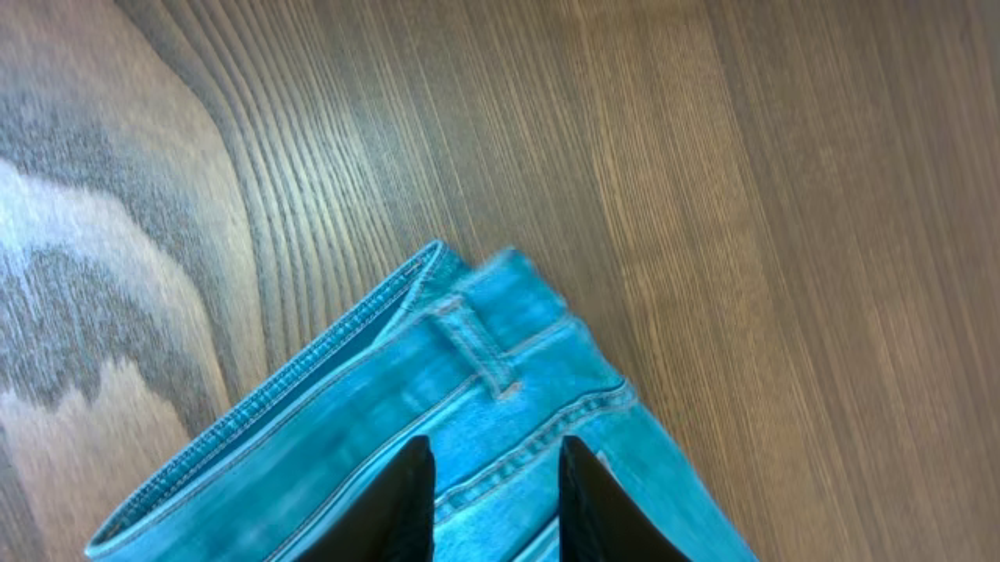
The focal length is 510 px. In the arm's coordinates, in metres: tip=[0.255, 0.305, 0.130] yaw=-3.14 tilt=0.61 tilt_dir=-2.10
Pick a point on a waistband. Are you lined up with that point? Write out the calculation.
Waistband: pixel (488, 306)
Going straight down, the gripper lands at: (392, 375)
Gap right in the picture ≈ 0.045 m
Gap up in the picture ≈ 0.031 m
Picture right, in the arm's axes = (cos(yaw), sin(yaw)) = (cos(-3.14), sin(-3.14)) = (-1.000, -0.002)
Picture up, in the arm's axes = (-sin(yaw), cos(yaw)) = (0.002, -1.000)
Move = gap right × picture right + gap up × picture up = 0.045 × (-1.000, -0.002) + 0.031 × (0.002, -1.000) = (-0.045, -0.031) m
New position = tip + move = (0.255, 0.305) + (-0.045, -0.031) = (0.210, 0.274) m
Distance to move = √((-0.045)² + (-0.031)²) = 0.055 m
Lined up (within 0.02 m)? 0.055 ≥ 0.02, so no
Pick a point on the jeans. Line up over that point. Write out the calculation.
Jeans: pixel (460, 361)
Going straight down, the gripper lands at: (392, 375)
Gap right in the picture ≈ 0.032 m
Gap up in the picture ≈ 0.005 m
Picture right, in the arm's axes = (cos(yaw), sin(yaw)) = (cos(-3.14), sin(-3.14)) = (-1.000, -0.002)
Picture up, in the arm's axes = (-sin(yaw), cos(yaw)) = (0.002, -1.000)
Move = gap right × picture right + gap up × picture up = 0.032 × (-1.000, -0.002) + 0.005 × (0.002, -1.000) = (-0.032, -0.005) m
New position = tip + move = (0.255, 0.305) + (-0.032, -0.005) = (0.223, 0.300) m
Distance to move = √((-0.032)² + (-0.005)²) = 0.032 m
Lined up before the move (within 0.02 m)? 0.032 ≥ 0.02, so no
